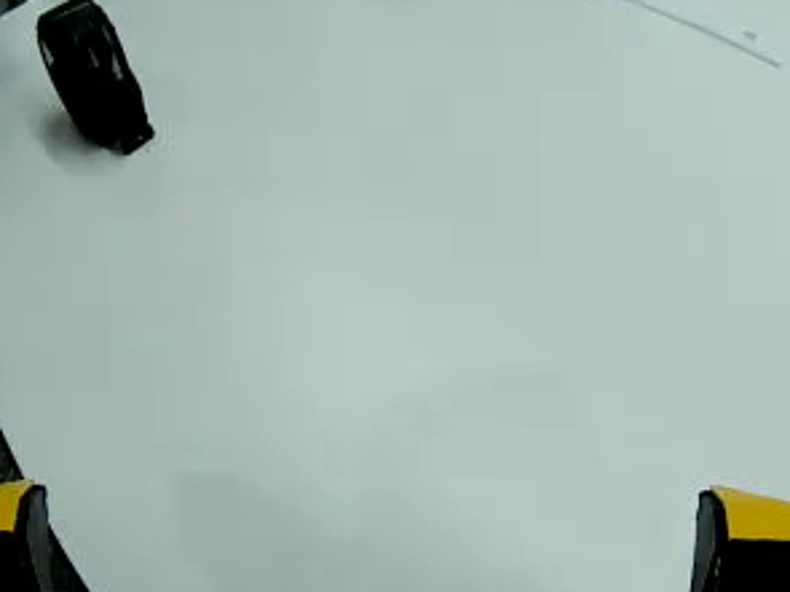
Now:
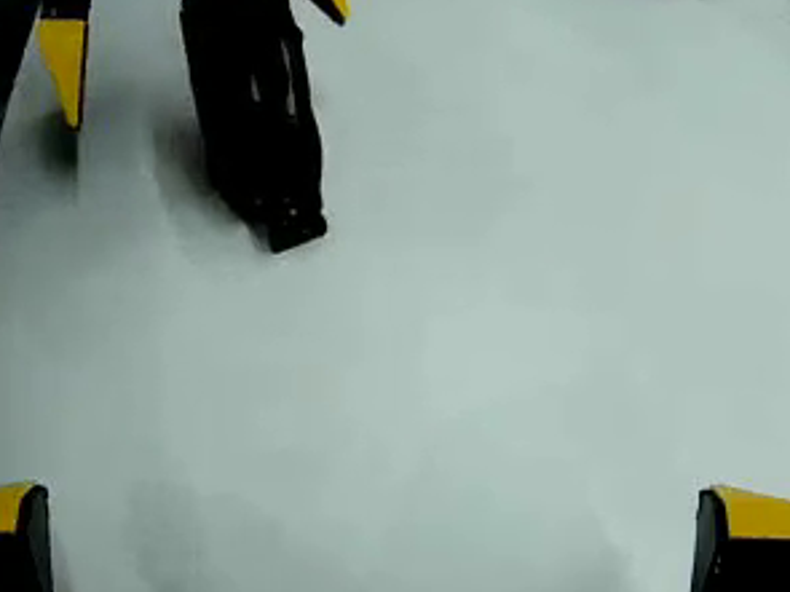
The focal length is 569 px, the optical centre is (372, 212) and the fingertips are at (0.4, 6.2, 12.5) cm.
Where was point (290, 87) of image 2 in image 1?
[114, 55]
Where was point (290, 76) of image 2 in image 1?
[112, 48]
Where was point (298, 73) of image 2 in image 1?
[117, 47]
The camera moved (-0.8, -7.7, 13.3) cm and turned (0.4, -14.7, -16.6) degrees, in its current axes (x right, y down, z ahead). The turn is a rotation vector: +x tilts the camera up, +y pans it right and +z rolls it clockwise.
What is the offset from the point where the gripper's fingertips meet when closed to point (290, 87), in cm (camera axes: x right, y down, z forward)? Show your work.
Same point in image 1: (114, 55)
Lens distortion: too large to triangulate
Depth by eye ≈ 20.9 cm
Right of the camera = (x - centre x) · depth / focal length = (290 - 372) · 20.9 / 569 = -3.0 cm
Down from the camera = (y - centre y) · depth / focal length = (87 - 212) · 20.9 / 569 = -4.6 cm
Offset = (right, down, depth) - fingertips = (-3.0, -4.6, 20.9) - (0.4, 6.2, 12.5) = (-3.4, -10.8, 8.4) cm
Between the fingers? no
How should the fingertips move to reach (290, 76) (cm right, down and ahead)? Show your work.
Same point in image 1: (112, 48)
Lens distortion: too large to triangulate
Depth by eye ≈ 20.8 cm
Right of the camera ≈ -3.1 cm
Down from the camera ≈ -5.1 cm
Offset = (right, down, depth) - fingertips = (-3.1, -5.1, 20.8) - (0.4, 6.2, 12.5) = (-3.5, -11.3, 8.3) cm
Between the fingers? no
